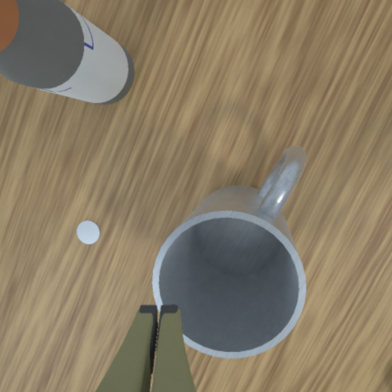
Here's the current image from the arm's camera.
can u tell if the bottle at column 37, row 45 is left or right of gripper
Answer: It's left for the bottle at column 37, row 45.
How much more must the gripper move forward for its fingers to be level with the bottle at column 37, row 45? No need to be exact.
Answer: The bottle at column 37, row 45 is 8 cm ahead.
